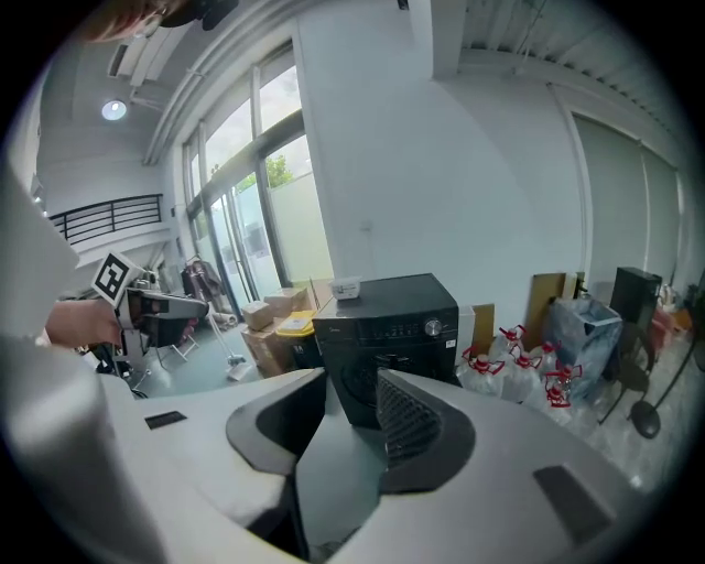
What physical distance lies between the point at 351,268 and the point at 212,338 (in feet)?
9.341

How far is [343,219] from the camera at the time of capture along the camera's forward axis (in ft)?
4.403

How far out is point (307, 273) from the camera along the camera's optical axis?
1.995m

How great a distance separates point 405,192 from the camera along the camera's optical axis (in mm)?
1111

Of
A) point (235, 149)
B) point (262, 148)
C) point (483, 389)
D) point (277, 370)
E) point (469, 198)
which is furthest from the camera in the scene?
point (235, 149)

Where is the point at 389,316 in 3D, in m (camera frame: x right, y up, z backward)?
(0.134, -0.124, -0.591)

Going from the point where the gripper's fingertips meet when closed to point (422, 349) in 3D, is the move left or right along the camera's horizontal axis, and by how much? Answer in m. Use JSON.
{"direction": "right", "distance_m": 0.280}

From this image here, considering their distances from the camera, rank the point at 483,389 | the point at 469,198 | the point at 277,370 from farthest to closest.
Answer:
the point at 277,370 > the point at 469,198 > the point at 483,389

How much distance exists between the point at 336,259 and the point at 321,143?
3.423 ft

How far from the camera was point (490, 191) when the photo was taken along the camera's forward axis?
2.924 ft

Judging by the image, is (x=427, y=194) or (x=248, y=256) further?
(x=248, y=256)

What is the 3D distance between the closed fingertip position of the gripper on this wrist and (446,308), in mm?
557

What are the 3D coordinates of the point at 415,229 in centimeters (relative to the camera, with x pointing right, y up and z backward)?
(47.6, 40.3, -117.5)

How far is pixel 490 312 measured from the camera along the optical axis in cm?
110.8

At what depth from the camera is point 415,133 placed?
93.2 centimetres

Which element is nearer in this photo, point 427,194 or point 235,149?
point 427,194

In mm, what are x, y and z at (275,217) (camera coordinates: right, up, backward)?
(-972, 828, -1907)

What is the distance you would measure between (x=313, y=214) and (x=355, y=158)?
0.767m

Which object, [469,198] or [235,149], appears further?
[235,149]

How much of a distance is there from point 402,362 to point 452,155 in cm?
137.1

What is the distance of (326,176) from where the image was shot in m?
1.262

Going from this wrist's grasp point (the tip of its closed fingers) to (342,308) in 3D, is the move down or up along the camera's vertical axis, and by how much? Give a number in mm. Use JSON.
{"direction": "down", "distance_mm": 65}

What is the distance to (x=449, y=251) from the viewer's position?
1137 mm

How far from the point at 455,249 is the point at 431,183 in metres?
0.520

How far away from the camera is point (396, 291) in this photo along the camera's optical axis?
81.2cm

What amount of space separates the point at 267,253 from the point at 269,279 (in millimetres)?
385

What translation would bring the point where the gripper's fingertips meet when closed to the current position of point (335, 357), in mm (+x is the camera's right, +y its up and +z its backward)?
(-73, -290, -616)
